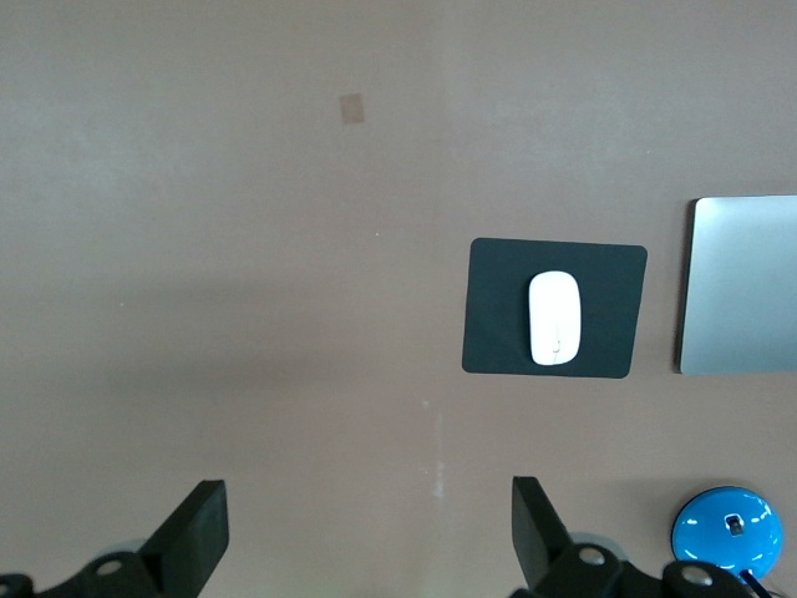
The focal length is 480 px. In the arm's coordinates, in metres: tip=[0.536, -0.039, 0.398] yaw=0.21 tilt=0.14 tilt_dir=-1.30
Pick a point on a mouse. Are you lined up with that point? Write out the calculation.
Mouse: pixel (554, 319)
Going straight down, the gripper lands at: (389, 279)
Gap right in the image ≈ 0.187 m
Gap up in the image ≈ -0.047 m
Image right, in the arm's axes = (cos(yaw), sin(yaw)) = (cos(0.21), sin(0.21)) = (0.978, 0.208)
Image up, in the arm's axes = (-sin(yaw), cos(yaw)) = (-0.208, 0.978)
Move = gap right × image right + gap up × image up = 0.187 × (0.978, 0.208) + (-0.047) × (-0.208, 0.978) = (0.193, -0.007) m
New position = tip + move = (0.536, -0.039) + (0.193, -0.007) = (0.729, -0.046) m
Length of the move = √(0.193² + (-0.007)²) = 0.193 m
Lined up (within 0.02 m)? 0.193 ≥ 0.02, so no
